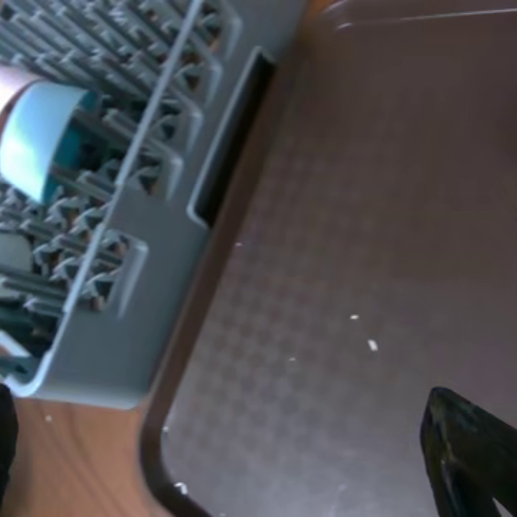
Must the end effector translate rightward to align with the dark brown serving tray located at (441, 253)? Yes.
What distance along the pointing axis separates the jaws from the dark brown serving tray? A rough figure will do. Estimated 18 centimetres.
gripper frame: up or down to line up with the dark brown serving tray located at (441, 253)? Go down.
